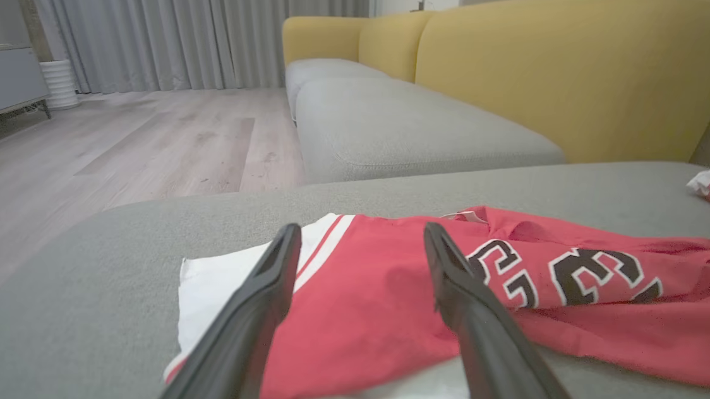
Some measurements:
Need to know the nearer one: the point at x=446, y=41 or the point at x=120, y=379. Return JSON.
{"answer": "point at x=120, y=379"}
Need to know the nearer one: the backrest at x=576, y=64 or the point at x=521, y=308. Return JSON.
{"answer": "point at x=521, y=308"}
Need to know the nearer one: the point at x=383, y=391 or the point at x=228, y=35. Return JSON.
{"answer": "point at x=383, y=391"}
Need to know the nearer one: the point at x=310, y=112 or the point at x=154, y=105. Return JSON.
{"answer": "point at x=310, y=112"}
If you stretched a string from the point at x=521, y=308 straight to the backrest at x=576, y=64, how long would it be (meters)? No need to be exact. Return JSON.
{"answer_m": 0.77}
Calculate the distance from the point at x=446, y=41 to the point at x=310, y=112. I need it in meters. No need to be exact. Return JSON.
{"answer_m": 0.68}
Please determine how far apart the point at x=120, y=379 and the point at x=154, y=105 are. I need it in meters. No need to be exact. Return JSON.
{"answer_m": 2.93}
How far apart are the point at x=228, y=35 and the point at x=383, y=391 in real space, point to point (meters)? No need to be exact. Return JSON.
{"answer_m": 3.62}
